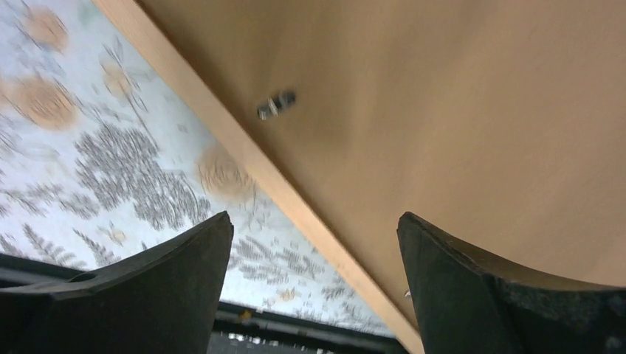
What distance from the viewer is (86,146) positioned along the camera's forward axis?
0.610 ft

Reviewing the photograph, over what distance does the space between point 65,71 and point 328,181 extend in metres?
0.155

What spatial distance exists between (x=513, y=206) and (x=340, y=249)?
12.1cm

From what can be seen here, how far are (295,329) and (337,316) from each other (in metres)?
0.039

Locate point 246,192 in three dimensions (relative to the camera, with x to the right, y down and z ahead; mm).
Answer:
(-45, 7, 207)

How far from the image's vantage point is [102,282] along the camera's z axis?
0.069 m

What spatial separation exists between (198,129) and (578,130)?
0.230 meters

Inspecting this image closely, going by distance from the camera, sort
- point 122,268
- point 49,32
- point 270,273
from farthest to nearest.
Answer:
point 270,273 → point 49,32 → point 122,268

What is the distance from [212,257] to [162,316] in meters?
0.038

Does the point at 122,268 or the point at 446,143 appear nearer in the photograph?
the point at 122,268

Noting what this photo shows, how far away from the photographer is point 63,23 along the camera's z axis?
0.158 metres

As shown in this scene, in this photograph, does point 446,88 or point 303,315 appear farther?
point 303,315

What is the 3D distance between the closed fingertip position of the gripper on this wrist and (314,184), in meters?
0.050

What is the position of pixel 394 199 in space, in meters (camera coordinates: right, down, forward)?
(0.050, 0.012, 0.205)

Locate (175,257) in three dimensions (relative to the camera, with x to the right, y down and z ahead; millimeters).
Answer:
(-40, 22, 90)

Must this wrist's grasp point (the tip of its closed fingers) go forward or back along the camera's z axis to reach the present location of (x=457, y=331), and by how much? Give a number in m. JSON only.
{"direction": "back", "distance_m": 0.064}

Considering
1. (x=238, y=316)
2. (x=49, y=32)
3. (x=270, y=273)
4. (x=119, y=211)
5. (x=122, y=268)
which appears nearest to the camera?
(x=122, y=268)

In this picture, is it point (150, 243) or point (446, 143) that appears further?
point (150, 243)

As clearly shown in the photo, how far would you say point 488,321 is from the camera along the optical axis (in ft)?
0.231

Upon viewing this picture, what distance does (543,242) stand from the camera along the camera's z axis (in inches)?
9.08

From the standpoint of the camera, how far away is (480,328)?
7.3cm

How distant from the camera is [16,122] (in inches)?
6.97

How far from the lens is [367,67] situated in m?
0.169

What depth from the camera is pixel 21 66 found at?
0.165 metres

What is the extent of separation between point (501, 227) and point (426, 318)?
0.476 feet

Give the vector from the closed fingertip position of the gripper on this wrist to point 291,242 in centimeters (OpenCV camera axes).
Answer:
(-1.6, 2.6, 7.9)

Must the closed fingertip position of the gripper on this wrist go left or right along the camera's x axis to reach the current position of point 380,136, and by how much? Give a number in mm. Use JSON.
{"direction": "right", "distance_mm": 38}
